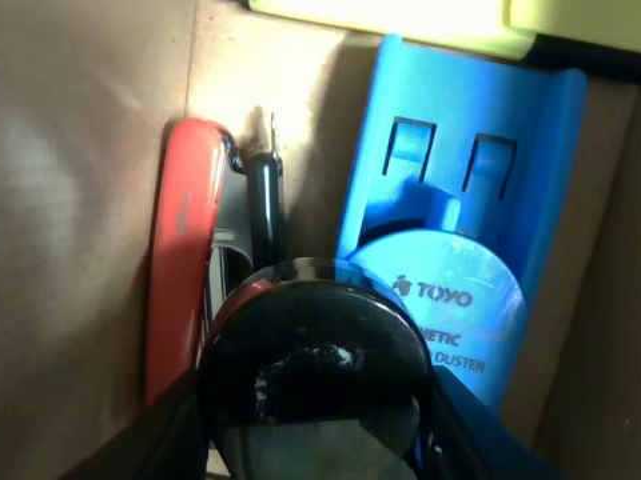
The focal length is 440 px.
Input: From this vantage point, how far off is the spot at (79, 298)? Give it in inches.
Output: Roughly 3.6 in.
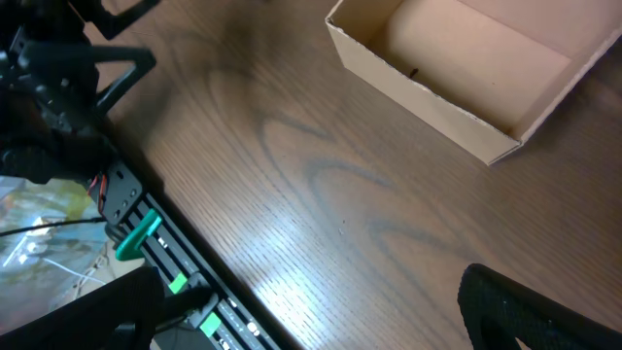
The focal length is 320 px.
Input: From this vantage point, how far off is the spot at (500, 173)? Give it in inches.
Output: Roughly 12.3 in.
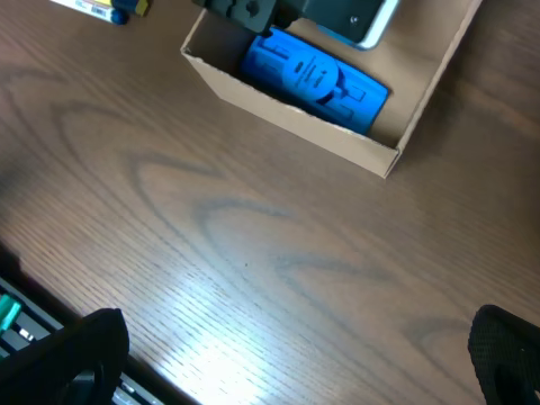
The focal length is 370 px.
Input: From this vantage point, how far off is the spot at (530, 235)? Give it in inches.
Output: Roughly 12.4 in.
